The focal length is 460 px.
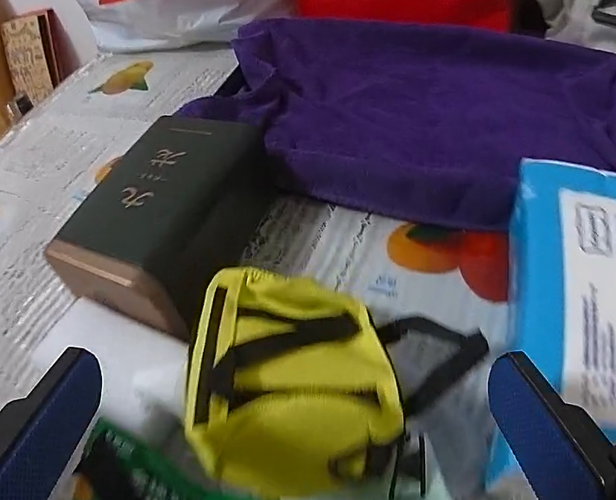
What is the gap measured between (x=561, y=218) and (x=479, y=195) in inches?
2.47

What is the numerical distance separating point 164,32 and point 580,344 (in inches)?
18.66

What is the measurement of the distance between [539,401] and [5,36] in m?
1.04

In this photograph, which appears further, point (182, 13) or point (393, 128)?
point (182, 13)

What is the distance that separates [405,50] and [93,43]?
0.63 m

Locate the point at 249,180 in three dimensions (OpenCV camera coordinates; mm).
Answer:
(-33, -39, 258)

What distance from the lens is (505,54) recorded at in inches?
14.16

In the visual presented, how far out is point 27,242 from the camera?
0.31 meters

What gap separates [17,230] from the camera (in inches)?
12.48

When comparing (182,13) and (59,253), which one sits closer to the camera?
(59,253)

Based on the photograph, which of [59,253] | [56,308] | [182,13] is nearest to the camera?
[59,253]

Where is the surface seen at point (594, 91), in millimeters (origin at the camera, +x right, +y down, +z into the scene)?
(241, -128, 312)

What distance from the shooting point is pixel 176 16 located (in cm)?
42.5

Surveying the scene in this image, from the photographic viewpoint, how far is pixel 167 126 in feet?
0.88

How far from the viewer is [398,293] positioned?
0.25m

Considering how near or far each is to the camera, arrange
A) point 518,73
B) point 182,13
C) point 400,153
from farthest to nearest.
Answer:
point 182,13 → point 518,73 → point 400,153

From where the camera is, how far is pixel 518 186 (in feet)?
0.73

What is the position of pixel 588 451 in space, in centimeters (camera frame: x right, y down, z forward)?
(5.2, 3.8, 6.8)

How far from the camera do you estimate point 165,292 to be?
207mm

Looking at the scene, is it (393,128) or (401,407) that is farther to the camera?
(393,128)

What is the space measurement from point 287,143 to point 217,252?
0.12 meters

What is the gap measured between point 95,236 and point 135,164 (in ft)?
0.17

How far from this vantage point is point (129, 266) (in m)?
0.20
